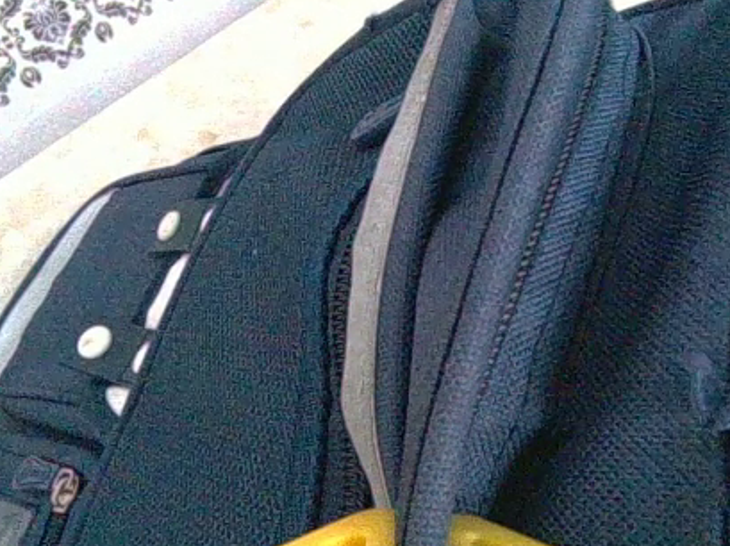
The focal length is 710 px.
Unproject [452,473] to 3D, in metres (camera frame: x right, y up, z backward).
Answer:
(0.010, -0.022, -0.077)

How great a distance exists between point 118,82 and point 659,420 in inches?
20.65

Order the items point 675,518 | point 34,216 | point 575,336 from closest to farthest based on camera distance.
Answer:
point 675,518, point 575,336, point 34,216

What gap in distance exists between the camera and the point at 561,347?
0.10m

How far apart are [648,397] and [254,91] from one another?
0.47 m

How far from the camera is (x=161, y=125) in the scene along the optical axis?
1.668 ft

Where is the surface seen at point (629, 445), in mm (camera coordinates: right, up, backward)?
(34, -22, -88)

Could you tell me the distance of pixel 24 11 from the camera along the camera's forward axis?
462 mm

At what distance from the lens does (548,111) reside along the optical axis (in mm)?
93

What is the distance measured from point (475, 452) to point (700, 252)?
0.04 m

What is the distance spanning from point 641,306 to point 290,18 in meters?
0.51

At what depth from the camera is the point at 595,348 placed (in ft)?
0.32

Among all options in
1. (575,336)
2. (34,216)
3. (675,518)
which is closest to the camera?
(675,518)

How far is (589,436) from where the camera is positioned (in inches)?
3.62

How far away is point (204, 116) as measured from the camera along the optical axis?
51.0cm

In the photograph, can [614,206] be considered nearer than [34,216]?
Yes

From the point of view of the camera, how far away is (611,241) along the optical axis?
0.10 meters

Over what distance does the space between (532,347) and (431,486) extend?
2.6 cm

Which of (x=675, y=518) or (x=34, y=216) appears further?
(x=34, y=216)

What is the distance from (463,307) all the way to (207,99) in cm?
46.9

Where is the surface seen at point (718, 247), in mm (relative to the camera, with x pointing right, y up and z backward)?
(48, 3, -91)

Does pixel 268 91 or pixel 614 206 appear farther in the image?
pixel 268 91

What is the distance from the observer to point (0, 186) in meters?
0.49
